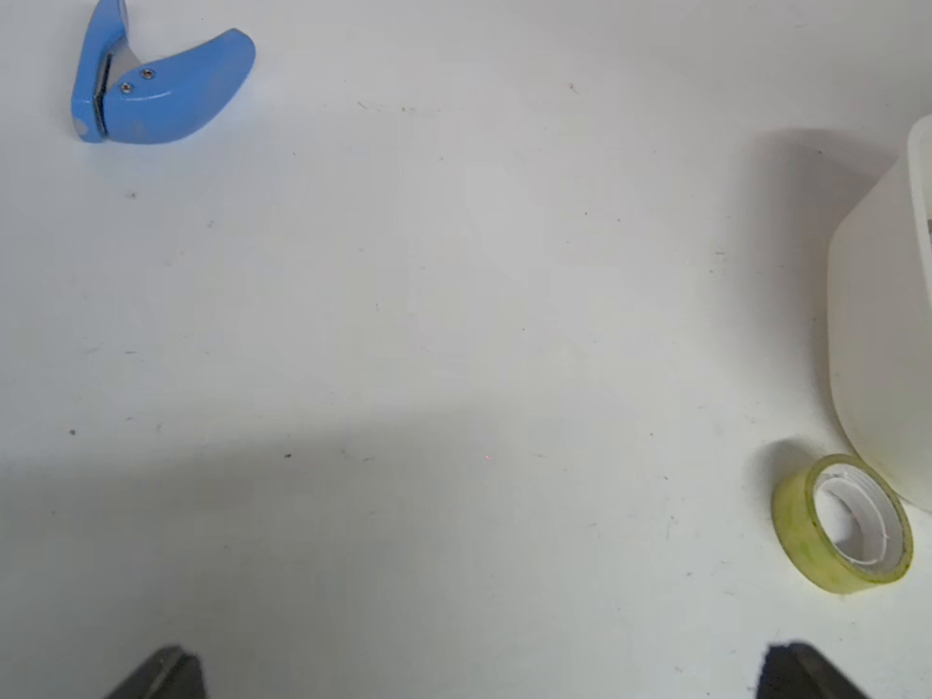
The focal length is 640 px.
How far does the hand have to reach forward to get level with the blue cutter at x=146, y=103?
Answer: 16.4 cm.
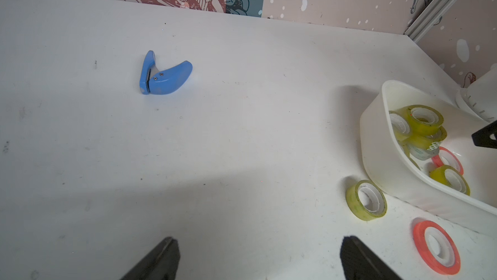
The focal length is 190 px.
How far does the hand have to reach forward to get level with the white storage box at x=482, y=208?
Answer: 7.7 cm.
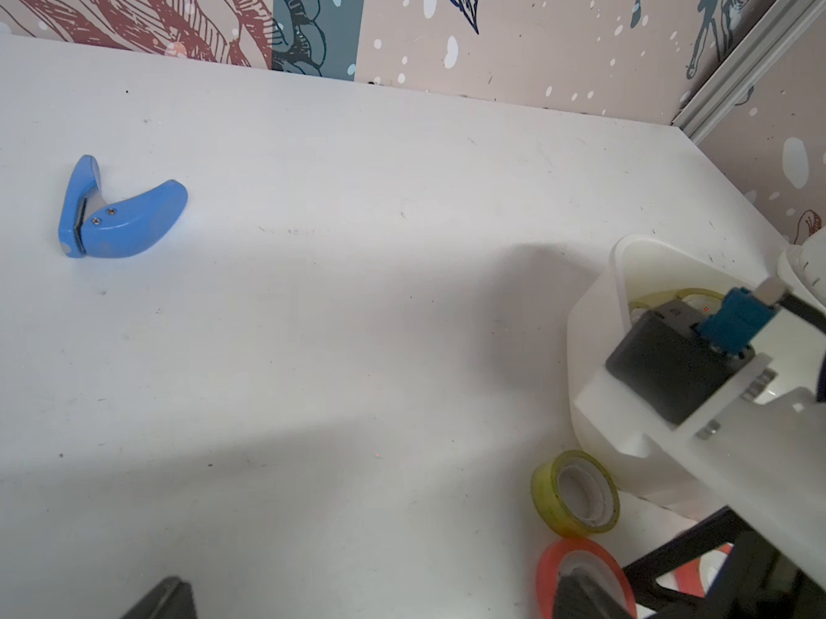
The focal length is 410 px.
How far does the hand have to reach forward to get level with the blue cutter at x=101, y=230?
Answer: 15.0 cm.
